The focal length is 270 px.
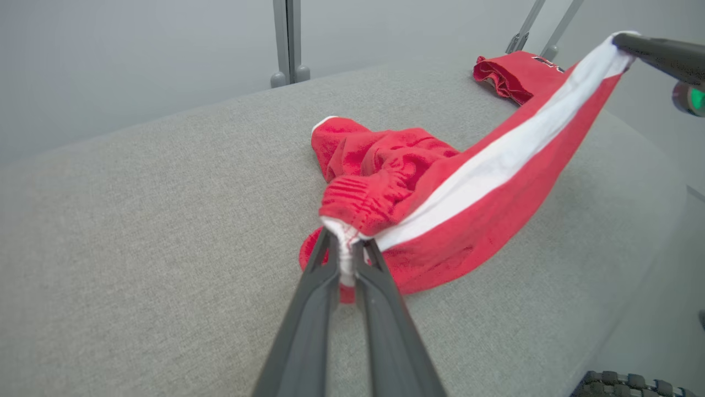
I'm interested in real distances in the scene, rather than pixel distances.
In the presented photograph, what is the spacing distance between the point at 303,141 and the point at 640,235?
0.430m

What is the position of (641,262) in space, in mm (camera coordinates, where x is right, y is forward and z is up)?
(331, 293, -59)

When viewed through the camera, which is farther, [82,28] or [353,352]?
[82,28]

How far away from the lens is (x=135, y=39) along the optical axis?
45.7cm

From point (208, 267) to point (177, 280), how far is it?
24 millimetres

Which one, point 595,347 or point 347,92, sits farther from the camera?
point 347,92

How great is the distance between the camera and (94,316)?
193mm

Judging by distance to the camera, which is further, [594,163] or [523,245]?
[594,163]

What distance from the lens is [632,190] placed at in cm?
35.9

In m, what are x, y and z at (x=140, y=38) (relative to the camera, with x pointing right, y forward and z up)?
(-0.375, 0.460, 0.304)

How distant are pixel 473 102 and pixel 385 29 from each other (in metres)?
0.490

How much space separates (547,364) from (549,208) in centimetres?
17.4

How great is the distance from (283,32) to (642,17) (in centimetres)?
108.9

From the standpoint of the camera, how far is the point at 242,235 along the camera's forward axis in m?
0.242

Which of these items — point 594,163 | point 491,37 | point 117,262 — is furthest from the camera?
point 491,37

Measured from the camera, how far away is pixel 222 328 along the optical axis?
197 millimetres

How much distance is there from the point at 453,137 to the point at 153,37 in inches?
21.61

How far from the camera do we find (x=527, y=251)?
0.275m

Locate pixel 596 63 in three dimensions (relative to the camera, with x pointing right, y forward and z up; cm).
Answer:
(17.1, 18.0, 10.3)

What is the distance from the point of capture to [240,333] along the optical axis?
197 millimetres

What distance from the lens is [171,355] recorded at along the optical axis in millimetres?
184

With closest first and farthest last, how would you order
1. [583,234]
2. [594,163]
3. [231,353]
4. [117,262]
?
[231,353], [117,262], [583,234], [594,163]

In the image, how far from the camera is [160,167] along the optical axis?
11.25 inches
